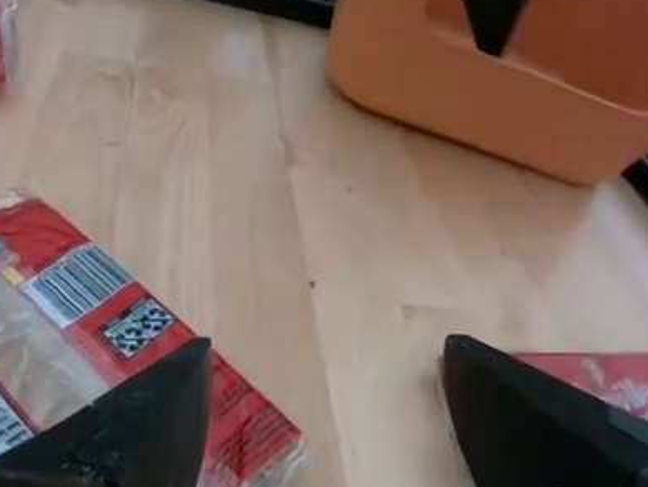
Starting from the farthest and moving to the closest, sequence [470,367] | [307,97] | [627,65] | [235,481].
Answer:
[627,65]
[307,97]
[235,481]
[470,367]

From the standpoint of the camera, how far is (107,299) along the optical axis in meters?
0.192

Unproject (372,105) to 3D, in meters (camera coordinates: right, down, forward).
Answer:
(0.032, -0.093, 0.374)

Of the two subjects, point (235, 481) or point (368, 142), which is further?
point (368, 142)

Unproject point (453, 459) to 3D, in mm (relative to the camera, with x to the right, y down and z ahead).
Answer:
(51, 86, 217)

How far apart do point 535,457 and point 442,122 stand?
32.4cm

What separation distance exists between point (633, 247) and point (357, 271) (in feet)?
0.739

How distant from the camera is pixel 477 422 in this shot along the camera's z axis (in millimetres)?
93

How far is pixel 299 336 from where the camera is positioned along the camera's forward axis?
0.233 meters

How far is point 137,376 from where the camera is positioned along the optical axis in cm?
8.2

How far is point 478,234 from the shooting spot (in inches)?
13.18

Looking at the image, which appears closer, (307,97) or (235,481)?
(235,481)

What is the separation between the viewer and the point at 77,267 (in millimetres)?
198

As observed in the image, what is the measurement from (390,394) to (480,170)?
0.213m

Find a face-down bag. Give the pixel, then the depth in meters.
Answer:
[14, 337], 0.171 meters

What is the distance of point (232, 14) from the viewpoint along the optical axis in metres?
0.435

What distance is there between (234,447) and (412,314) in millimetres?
127

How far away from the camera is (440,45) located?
33.2 centimetres

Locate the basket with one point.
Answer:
[538,62]
